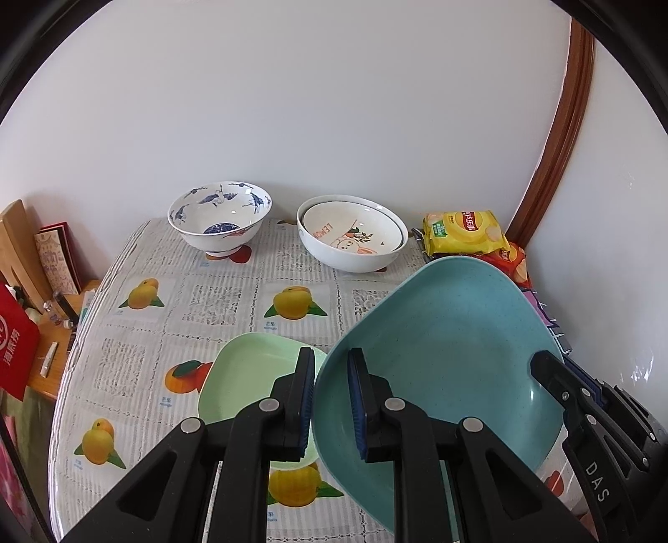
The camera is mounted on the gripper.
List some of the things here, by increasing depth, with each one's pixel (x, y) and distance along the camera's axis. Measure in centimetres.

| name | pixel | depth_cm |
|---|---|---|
| light green plate | [244, 372] | 27.6 |
| white bowl | [350, 261] | 38.4 |
| white bowl | [216, 219] | 45.2 |
| red snack bag | [512, 262] | 45.7 |
| yellow snack bag | [469, 232] | 45.9 |
| white bowl | [349, 227] | 50.8 |

